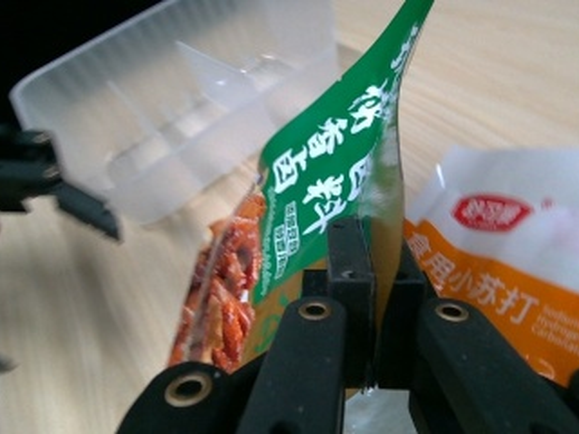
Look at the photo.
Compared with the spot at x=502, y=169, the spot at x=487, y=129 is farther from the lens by 8 centimetres.
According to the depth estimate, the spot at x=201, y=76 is 38 centimetres from the camera.
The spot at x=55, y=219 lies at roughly 36 centimetres from the camera.
